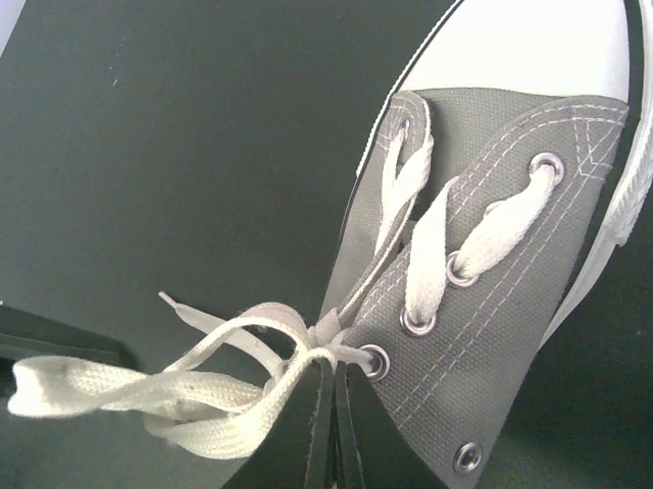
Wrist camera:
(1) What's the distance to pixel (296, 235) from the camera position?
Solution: 19.2 cm
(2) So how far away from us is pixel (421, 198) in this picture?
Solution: 11.1 cm
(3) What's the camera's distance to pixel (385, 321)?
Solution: 9.7 cm
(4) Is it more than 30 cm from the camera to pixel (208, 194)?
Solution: no
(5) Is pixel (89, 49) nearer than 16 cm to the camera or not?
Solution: no
